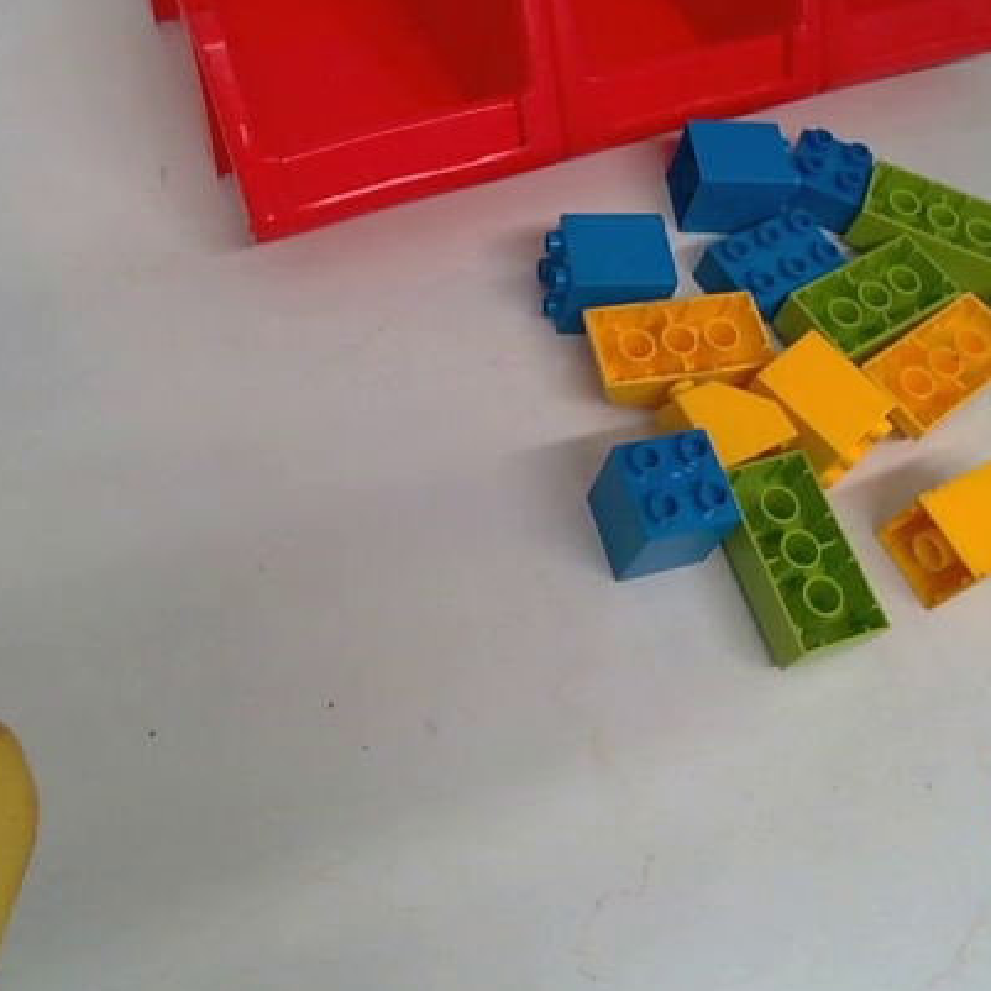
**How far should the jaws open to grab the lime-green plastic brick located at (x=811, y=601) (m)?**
0.037 m

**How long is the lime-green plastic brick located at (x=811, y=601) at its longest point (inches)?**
2.5 in

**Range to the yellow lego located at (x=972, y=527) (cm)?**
30.8 cm

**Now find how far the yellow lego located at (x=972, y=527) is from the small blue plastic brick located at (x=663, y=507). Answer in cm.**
10.4 cm

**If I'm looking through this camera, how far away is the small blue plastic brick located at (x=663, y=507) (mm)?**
288 mm

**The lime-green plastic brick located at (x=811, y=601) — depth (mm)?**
306 mm

